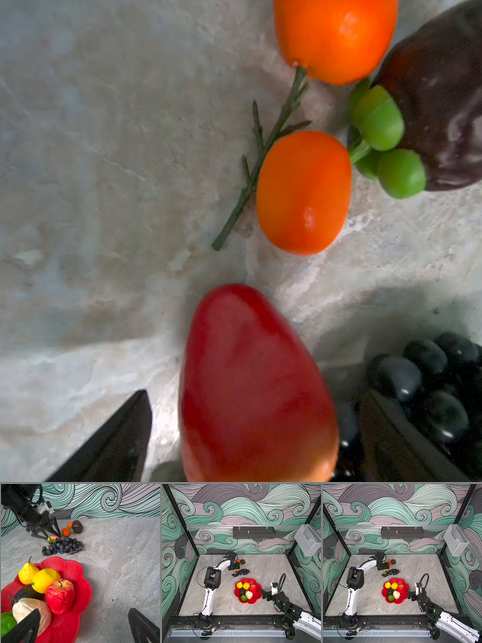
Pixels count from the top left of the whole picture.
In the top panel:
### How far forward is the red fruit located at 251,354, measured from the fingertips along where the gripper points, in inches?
0.3 inches.

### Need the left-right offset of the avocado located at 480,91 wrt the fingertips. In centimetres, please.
Right: 6.9 centimetres.

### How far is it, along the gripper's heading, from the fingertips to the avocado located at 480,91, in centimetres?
3.1 centimetres.

